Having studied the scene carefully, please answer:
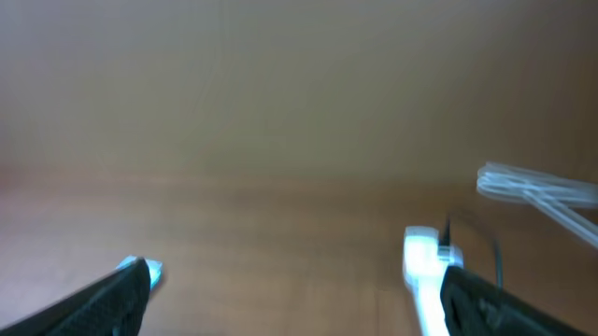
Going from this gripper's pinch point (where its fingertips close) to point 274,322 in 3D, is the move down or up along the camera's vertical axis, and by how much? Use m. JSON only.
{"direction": "down", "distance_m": 0.151}

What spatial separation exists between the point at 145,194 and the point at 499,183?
28.29 inches

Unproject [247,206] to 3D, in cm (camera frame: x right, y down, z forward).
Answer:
(-9.3, 7.6, 57.5)

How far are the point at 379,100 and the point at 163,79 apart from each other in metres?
0.437

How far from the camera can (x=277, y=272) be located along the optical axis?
0.429 metres

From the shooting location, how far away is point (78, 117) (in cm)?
68.7

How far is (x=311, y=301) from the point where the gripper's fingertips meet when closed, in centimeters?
32.1

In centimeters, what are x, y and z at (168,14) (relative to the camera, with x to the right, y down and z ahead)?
(-23.6, -28.2, 55.7)

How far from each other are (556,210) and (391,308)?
15.54 inches

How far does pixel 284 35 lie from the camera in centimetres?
55.0

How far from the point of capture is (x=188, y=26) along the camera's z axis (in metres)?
0.563

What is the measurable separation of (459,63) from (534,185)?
28.4 centimetres

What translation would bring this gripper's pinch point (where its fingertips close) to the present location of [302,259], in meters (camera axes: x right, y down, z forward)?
(0.009, 0.102, 0.355)

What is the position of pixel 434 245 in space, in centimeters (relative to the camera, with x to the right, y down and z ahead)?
(17.8, 10.1, 38.9)

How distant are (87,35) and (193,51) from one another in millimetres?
218

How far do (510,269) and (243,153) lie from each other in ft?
1.710

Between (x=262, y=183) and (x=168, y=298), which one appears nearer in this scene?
(x=168, y=298)

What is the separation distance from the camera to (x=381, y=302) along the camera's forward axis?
38.0cm

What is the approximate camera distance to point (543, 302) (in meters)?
0.375

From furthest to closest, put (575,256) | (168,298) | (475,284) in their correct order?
(575,256) > (168,298) > (475,284)

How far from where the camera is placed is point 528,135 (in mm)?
578

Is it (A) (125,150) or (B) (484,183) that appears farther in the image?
(A) (125,150)

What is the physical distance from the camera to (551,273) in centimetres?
41.4

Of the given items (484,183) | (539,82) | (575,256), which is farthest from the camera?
(484,183)

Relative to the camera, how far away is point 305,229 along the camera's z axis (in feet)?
1.678

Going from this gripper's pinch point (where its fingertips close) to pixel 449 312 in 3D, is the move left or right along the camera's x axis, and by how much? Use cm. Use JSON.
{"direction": "right", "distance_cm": 4.6}
